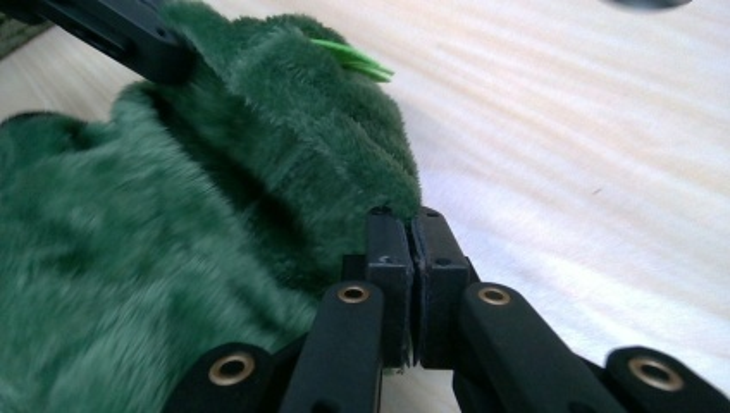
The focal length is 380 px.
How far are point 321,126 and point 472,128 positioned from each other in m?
0.10

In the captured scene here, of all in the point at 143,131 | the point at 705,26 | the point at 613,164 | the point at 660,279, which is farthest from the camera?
the point at 705,26

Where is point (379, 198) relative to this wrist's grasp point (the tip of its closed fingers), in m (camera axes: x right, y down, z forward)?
(-0.005, -0.008, -0.017)

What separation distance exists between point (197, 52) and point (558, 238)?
13.6 cm

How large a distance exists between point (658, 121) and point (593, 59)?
42 mm

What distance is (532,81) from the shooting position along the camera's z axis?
0.564 ft

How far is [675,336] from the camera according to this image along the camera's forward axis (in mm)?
116

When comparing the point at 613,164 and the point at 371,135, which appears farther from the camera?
the point at 613,164

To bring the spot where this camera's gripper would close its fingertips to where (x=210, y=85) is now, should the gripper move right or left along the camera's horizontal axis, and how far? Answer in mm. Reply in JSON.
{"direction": "left", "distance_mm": 55}

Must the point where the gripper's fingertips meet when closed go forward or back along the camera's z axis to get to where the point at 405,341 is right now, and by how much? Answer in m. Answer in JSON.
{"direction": "back", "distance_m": 0.036}

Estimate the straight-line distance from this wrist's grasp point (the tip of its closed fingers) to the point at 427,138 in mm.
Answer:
68

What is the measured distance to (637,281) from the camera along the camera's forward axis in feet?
0.41

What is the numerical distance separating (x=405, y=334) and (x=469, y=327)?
1.6 cm

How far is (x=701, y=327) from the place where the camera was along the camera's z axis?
4.57 inches

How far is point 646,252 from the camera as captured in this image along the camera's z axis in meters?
0.13

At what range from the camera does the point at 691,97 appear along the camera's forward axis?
0.15m

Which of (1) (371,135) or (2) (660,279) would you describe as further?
(2) (660,279)

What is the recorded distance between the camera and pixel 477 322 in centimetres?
6.2

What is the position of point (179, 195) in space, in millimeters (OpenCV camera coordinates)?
(-48, -3, 96)

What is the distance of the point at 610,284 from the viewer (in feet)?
0.41

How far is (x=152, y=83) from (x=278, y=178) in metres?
0.06

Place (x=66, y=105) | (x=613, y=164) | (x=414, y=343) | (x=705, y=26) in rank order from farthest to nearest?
1. (x=66, y=105)
2. (x=705, y=26)
3. (x=613, y=164)
4. (x=414, y=343)

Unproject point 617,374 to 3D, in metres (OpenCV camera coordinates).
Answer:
(0.036, 0.024, 0.053)

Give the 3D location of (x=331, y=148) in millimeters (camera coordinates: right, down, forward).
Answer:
(-8, -13, 88)

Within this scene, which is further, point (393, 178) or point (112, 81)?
point (112, 81)

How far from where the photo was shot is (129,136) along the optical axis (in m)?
0.10

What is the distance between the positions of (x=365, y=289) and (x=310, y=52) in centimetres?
5.5
